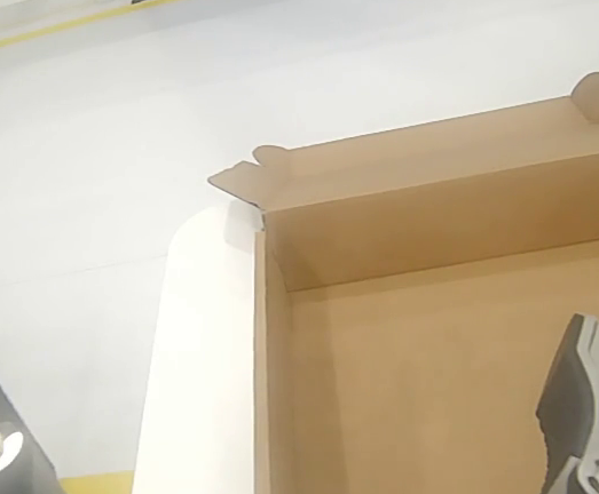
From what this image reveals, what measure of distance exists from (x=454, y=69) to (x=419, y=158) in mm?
1535

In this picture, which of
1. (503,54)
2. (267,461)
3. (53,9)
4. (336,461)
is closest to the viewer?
(267,461)

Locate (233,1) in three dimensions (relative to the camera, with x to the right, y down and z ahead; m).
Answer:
(-0.310, -1.146, 2.657)

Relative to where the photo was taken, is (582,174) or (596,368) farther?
(582,174)

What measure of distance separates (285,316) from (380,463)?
0.12 metres

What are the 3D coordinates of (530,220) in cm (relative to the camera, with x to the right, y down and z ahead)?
(16.2, -1.9, 38.6)

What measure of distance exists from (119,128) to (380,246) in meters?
1.91

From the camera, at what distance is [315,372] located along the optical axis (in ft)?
1.20

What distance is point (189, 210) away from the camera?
1.69 m

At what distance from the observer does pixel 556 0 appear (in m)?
2.05

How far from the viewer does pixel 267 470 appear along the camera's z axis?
25.6 centimetres

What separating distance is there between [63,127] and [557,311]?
220.3 centimetres

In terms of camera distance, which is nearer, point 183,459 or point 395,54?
point 183,459

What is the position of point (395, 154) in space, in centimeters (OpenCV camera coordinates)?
(9.9, -9.4, 57.3)

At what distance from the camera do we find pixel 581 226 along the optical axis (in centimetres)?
38.8

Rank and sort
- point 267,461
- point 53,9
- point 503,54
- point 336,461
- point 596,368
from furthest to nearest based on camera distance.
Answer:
point 53,9 > point 503,54 > point 336,461 > point 267,461 > point 596,368

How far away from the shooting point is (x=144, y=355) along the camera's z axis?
134.7cm

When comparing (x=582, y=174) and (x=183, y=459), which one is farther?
(x=582, y=174)

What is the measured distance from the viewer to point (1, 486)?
6.9 centimetres

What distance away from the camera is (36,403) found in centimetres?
131.1

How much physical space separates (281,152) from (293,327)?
11.41 inches

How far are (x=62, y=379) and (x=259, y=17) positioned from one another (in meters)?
1.80

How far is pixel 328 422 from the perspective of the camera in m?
0.34
